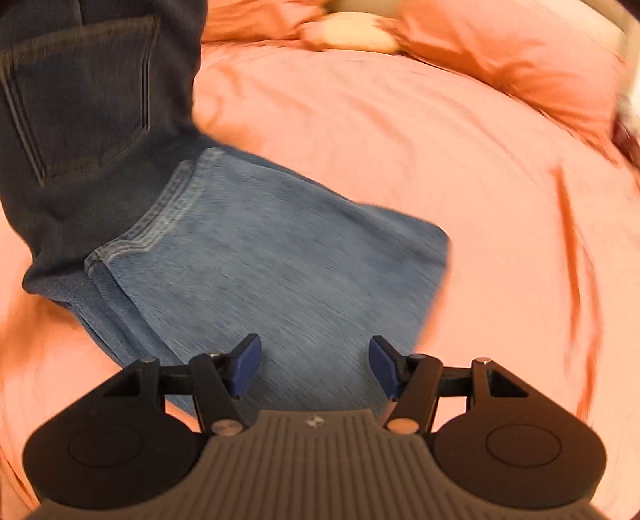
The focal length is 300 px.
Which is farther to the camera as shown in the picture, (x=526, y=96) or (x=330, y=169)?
(x=526, y=96)

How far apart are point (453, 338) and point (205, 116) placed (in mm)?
486

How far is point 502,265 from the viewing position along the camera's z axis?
0.281 metres

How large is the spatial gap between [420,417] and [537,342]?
26.2 cm

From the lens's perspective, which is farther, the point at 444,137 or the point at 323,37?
the point at 323,37

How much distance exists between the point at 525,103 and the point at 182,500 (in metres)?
0.802

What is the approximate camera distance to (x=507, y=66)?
1.488 ft

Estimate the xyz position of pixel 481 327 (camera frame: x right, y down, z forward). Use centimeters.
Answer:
(15.0, 5.6, 24.9)

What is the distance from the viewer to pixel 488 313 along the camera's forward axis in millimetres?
256

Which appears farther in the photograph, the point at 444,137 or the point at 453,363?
the point at 444,137

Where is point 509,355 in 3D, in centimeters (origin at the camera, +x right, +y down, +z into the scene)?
(17.7, 8.2, 23.2)

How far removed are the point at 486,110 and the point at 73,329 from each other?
0.731 metres

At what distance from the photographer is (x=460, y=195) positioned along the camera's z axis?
0.330m

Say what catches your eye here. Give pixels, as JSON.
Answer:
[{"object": "back pocket", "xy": [80, 92]}, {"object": "pants", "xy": [272, 264]}]

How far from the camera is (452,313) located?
257 millimetres

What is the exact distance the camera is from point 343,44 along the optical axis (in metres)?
0.565

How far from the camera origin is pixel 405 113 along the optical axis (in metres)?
0.421

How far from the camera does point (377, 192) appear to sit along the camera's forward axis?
0.330 metres
